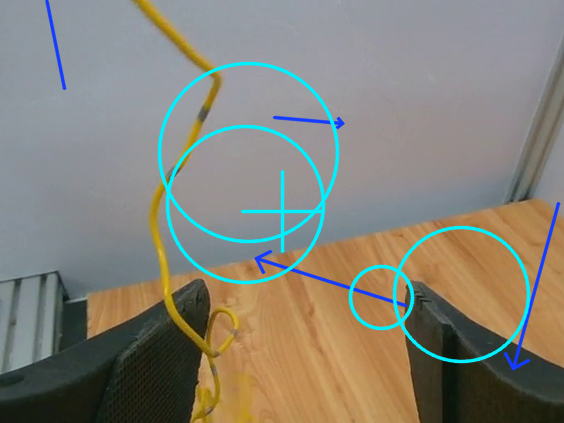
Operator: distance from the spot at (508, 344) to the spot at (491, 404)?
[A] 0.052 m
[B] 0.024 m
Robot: B
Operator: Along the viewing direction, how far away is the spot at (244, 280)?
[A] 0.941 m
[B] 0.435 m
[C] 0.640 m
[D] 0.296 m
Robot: C
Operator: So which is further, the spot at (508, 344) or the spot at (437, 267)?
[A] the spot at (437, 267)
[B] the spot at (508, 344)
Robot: A
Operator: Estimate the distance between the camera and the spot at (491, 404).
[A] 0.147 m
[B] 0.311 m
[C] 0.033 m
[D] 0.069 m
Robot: D
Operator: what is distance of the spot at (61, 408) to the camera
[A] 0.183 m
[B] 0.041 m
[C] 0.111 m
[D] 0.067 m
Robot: D
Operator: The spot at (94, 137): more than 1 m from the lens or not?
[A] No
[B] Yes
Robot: A
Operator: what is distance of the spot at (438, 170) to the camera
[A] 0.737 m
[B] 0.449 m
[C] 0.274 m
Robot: A
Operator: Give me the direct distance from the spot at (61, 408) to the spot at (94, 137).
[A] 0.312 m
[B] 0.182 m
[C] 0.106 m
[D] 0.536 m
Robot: D
